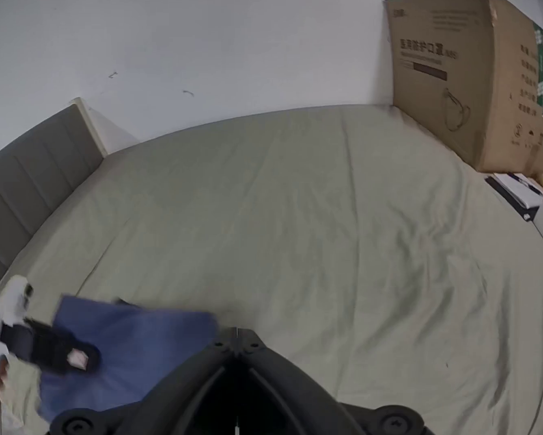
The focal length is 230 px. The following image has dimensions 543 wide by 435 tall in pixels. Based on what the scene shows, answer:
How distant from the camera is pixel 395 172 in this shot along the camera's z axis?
0.486 meters

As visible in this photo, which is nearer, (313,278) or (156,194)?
(313,278)

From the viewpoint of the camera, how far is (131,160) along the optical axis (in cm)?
83.4

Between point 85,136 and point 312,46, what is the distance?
115.5cm

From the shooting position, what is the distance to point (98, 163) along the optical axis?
966mm

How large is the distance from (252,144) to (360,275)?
0.525 meters

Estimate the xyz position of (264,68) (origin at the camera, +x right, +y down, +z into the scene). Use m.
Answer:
(-0.008, -0.629, 0.859)

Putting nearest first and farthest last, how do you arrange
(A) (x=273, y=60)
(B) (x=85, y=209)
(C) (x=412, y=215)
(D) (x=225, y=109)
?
1. (C) (x=412, y=215)
2. (B) (x=85, y=209)
3. (A) (x=273, y=60)
4. (D) (x=225, y=109)

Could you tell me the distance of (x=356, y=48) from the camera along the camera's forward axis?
79.2cm

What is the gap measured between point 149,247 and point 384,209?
447 mm

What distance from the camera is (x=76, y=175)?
0.802 metres

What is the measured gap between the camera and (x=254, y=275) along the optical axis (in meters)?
0.327

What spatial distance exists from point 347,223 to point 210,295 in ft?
0.815

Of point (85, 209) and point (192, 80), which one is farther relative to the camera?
point (192, 80)

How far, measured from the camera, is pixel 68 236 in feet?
1.574

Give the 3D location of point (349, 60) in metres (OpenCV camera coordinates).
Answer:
(0.361, -0.672, 0.830)

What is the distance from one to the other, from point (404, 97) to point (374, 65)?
0.626 feet

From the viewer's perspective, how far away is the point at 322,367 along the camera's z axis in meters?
0.218

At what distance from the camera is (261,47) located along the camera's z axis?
2.623 feet

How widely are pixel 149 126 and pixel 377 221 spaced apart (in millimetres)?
1101

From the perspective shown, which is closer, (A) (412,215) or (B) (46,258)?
(A) (412,215)

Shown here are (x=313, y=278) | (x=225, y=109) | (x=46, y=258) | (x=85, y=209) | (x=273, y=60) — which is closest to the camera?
(x=313, y=278)

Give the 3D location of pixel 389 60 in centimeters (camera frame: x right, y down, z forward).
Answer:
(55.3, -69.8, 81.0)
